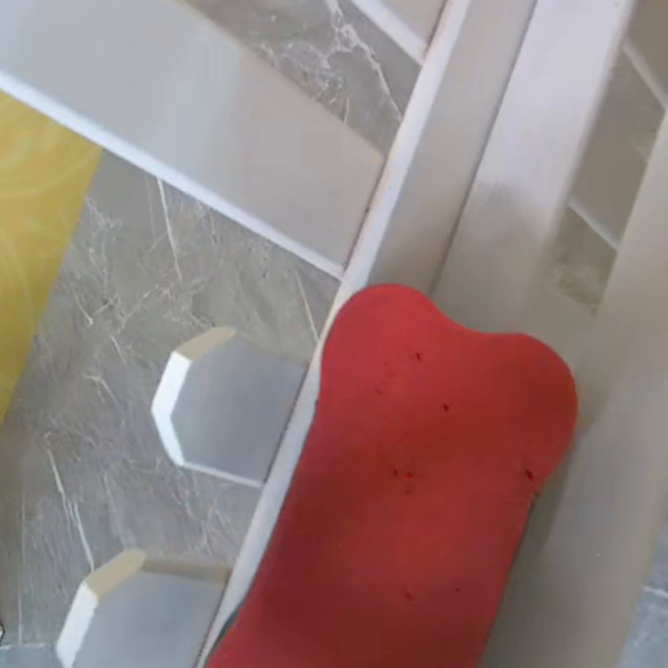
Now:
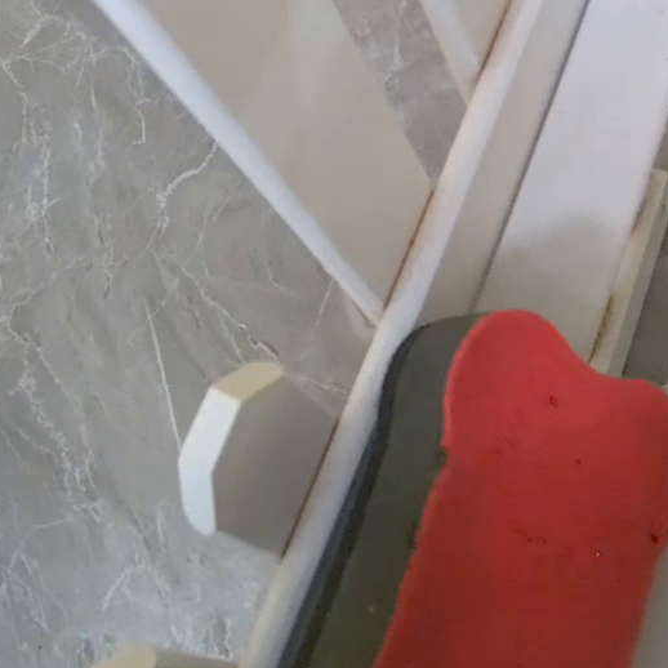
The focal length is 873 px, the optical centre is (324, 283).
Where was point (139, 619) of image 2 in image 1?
hidden
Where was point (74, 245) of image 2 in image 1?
[229, 236]
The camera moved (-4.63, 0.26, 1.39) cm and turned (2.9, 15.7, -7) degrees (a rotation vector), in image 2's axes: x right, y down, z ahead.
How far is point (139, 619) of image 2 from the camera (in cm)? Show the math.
In image 1: hidden, so can't triangulate
Depth by eye ~ 29.4 cm
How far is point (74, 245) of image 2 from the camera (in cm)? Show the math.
In image 1: (229, 236)
Lens distortion: small
With the camera's turn undone = (229, 236) rotated by (-2.9, -15.7, 7) degrees = (-22, 251)
Parallax in x = -22 - 74 = -96 px
Pixels from centre = -22 - 324 = -346 px
Depth = (focal length * move right - pixels from centre * move ahead) / parallax = (873 * (-4.63) - (-346) * 1.39) / (-96) = (-4041.99 - (-480.94)) / (-96) = -3561.05 / (-96) = 37.1 cm
